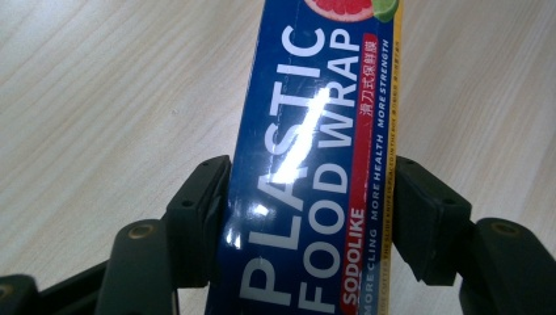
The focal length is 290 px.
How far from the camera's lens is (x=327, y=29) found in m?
0.091

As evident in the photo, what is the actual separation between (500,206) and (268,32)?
0.470 ft

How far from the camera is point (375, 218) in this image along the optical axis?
0.078 metres

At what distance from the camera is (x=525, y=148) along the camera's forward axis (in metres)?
0.152

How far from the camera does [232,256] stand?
7.6cm

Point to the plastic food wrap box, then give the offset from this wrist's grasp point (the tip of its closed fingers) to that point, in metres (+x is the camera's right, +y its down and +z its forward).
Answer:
[315, 151], offset (0.001, -0.009, -0.031)

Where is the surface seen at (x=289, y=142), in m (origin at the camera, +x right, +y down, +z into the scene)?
(0.003, -0.004, 0.083)

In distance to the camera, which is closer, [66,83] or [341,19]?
[341,19]

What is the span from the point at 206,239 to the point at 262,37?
6.4cm

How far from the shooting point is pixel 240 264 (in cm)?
7.5

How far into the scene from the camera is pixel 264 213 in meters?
0.079

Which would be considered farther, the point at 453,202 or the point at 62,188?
the point at 62,188

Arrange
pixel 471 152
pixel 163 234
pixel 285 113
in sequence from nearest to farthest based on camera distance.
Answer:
pixel 163 234
pixel 285 113
pixel 471 152

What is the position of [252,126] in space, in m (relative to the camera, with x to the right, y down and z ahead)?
(-0.008, -0.009, 0.085)

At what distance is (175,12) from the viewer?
150mm

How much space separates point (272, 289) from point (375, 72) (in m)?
0.069

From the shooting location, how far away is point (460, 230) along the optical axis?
0.220 ft

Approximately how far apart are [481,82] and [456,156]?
4.9cm
